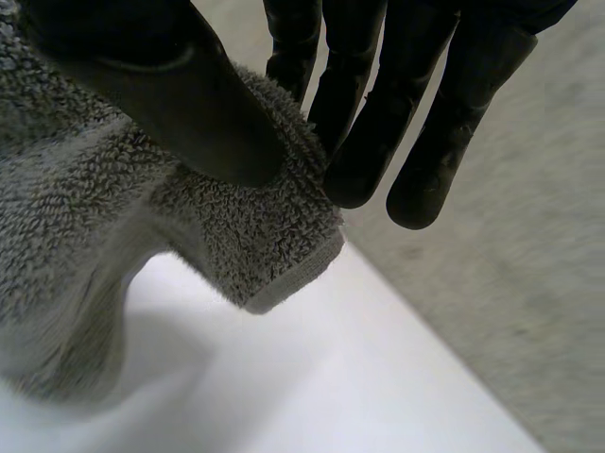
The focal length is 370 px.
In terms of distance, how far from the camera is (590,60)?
1.620 feet

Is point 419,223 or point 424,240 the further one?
point 424,240

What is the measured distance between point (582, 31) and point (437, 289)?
0.42 metres

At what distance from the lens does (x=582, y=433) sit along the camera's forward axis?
21.22 inches

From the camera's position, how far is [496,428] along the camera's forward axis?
1.714ft

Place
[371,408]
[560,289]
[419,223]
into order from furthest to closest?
[560,289] > [371,408] > [419,223]

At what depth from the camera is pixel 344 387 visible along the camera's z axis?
391 mm

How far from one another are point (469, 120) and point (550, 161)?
516 mm

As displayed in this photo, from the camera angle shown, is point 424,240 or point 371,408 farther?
point 424,240

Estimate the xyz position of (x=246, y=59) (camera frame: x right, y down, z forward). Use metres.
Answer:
(-0.110, -0.342, 0.775)

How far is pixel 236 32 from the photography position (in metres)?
0.78

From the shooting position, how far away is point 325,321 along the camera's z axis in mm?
461

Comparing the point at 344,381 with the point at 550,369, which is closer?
the point at 344,381

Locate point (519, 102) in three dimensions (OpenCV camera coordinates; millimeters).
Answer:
(322, -177, 539)

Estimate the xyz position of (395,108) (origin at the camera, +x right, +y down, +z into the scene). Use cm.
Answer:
(3.2, -3.8, 12.3)

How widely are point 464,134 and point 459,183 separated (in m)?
0.52

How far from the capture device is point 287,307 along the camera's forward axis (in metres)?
0.43

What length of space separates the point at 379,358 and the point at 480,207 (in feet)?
0.94

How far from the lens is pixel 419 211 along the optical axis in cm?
11.4

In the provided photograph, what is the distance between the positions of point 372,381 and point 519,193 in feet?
1.16

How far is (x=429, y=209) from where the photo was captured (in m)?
0.11

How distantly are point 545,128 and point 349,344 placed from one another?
0.41 metres

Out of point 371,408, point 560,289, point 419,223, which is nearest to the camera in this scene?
point 419,223
